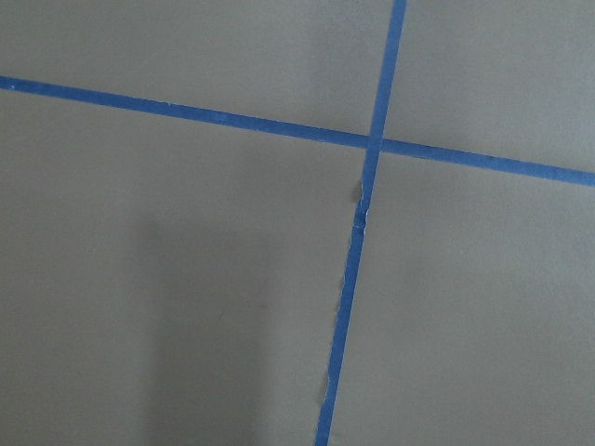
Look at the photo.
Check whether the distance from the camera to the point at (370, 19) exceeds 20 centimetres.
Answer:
yes
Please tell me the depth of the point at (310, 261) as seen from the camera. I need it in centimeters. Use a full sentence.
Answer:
In camera coordinates, the point at (310, 261) has a depth of 33.2 centimetres.
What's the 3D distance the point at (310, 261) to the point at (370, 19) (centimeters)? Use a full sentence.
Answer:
A straight line from the point at (310, 261) to the point at (370, 19) would be 19.2 centimetres long.
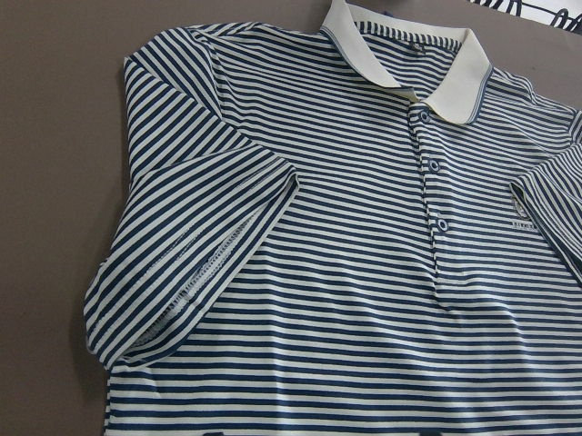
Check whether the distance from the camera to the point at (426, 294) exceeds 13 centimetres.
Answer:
yes
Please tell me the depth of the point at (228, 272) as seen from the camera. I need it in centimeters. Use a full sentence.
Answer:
In camera coordinates, the point at (228, 272) has a depth of 25.4 centimetres.
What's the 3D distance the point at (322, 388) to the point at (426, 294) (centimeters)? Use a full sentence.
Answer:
A straight line from the point at (322, 388) to the point at (426, 294) would be 10.3 centimetres long.
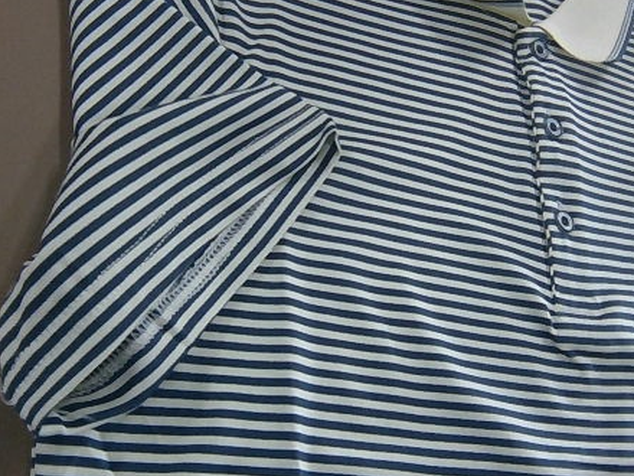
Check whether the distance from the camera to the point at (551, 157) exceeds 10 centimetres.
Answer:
yes
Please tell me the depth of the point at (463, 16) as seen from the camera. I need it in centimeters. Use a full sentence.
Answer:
In camera coordinates, the point at (463, 16) has a depth of 35.2 centimetres.
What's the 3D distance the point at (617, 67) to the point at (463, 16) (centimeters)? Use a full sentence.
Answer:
A straight line from the point at (617, 67) to the point at (463, 16) would be 10.4 centimetres long.
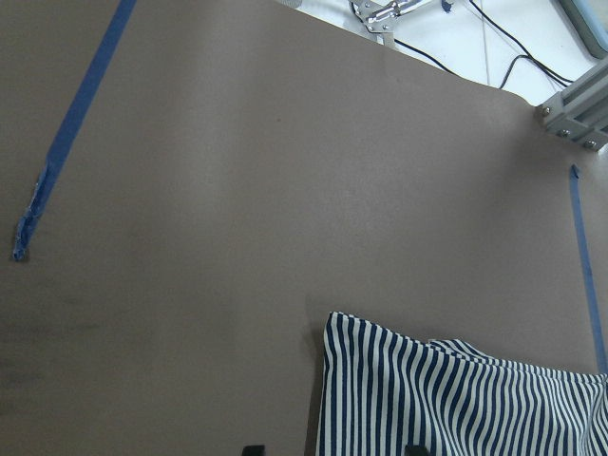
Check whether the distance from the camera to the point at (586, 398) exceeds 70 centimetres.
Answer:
no
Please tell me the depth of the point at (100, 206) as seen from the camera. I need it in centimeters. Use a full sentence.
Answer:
In camera coordinates, the point at (100, 206) has a depth of 24.8 centimetres.
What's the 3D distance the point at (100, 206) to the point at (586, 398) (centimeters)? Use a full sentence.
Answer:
A straight line from the point at (100, 206) to the point at (586, 398) would be 34.7 centimetres long.
